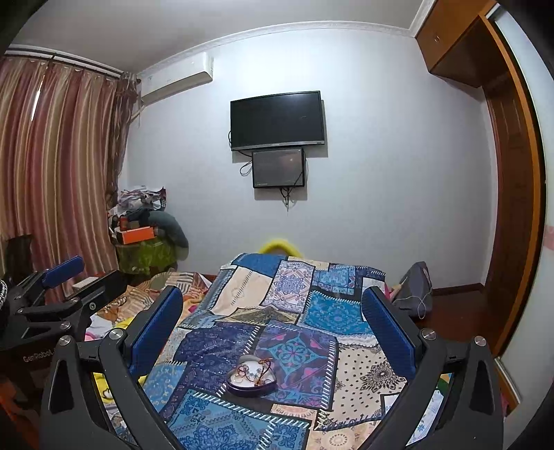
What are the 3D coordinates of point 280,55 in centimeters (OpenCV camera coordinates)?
(9.7, -153.3, 143.2)

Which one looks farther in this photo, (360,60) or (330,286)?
(360,60)

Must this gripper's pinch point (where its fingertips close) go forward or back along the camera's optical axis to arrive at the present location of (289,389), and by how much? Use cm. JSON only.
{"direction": "forward", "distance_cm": 22.7}

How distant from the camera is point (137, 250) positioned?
155.8cm

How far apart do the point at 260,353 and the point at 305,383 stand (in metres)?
0.135

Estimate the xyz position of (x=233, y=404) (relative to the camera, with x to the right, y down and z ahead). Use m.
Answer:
(-0.069, 0.335, 0.302)

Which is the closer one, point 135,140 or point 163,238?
point 163,238

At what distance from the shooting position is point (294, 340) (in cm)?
48.8

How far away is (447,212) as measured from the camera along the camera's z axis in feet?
4.444

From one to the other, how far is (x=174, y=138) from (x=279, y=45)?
134.4 centimetres

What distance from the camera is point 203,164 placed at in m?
1.790

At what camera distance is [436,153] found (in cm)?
129.3

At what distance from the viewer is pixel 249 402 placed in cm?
31.4

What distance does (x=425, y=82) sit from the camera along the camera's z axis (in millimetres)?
1167

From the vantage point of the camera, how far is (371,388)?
0.300 meters

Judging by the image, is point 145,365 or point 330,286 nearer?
point 145,365

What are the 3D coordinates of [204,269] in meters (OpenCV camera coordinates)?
(-0.633, 0.385, 1.978)

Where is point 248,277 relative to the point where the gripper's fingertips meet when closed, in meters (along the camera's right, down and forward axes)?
(-0.096, 0.177, 0.794)

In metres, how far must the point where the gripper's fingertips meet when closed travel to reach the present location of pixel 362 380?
0.414

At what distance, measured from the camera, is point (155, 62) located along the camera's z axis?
1621 mm

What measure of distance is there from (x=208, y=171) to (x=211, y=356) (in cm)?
163.0

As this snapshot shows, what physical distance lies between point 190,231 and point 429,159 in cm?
223.0

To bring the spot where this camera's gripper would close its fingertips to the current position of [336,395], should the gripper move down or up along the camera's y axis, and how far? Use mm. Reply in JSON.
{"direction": "down", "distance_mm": 307}

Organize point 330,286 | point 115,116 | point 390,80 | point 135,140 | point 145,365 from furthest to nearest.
point 135,140 → point 115,116 → point 390,80 → point 330,286 → point 145,365

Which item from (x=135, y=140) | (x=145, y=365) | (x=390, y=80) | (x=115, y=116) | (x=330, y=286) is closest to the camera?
(x=145, y=365)

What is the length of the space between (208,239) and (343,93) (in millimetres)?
1728

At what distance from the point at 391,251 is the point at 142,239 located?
2.054m
